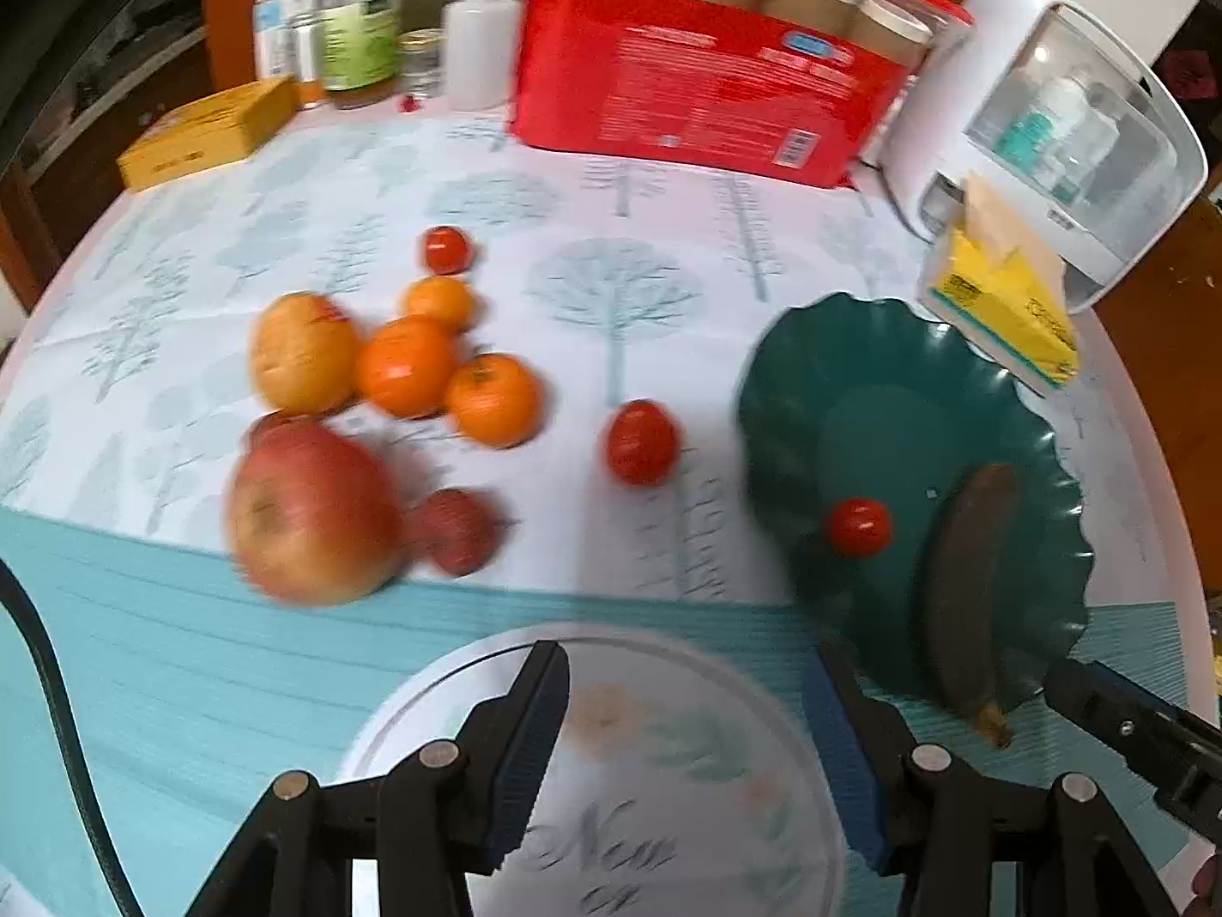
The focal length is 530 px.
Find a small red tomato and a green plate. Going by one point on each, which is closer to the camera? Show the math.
Small red tomato: at (640, 437), depth ≈ 20.6 cm
Green plate: at (860, 397), depth ≈ 27.6 cm
Depths: 20.6 < 27.6
Answer: small red tomato
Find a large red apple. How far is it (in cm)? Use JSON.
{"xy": [311, 518], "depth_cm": 13.3}
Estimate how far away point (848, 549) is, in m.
0.222
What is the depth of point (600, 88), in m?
0.263
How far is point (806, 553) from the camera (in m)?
0.213
